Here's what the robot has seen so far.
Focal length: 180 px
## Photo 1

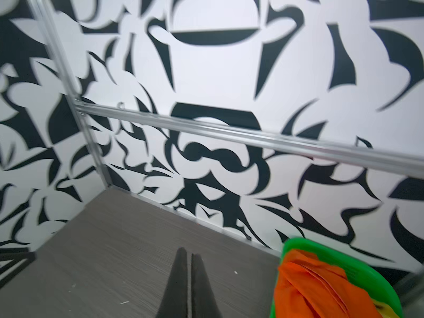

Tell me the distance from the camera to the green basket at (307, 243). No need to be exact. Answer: ~0.59 m
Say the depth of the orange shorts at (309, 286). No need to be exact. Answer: ~0.39 m
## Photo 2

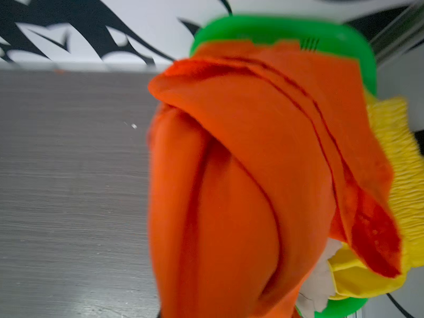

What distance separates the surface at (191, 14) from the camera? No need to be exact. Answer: ~0.29 m
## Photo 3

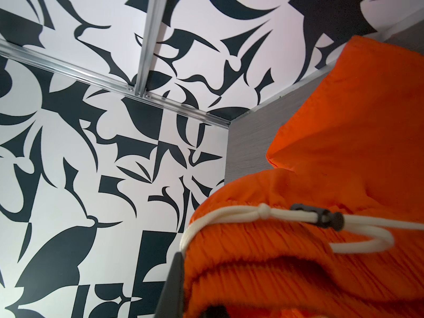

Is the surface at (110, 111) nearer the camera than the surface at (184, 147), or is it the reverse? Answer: the surface at (110, 111)
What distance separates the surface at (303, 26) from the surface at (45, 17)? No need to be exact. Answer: ~0.60 m
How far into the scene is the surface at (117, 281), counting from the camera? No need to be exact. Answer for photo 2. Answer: ~0.31 m
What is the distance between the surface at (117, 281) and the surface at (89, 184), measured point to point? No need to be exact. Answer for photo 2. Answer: ~0.18 m
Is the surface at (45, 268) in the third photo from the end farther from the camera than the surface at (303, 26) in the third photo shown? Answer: yes
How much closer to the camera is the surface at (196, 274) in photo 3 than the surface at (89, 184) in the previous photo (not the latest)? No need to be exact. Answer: 0.25 m
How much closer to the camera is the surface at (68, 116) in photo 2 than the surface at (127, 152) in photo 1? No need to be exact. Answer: 0.42 m
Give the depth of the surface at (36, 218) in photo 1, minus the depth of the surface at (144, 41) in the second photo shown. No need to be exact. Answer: 0.32 m
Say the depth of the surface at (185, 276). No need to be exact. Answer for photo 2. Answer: ~0.09 m
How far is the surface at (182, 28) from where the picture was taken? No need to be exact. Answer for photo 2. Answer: ~0.32 m
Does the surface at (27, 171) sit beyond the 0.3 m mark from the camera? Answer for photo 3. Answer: yes
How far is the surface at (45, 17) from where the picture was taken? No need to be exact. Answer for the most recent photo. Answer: ~0.40 m
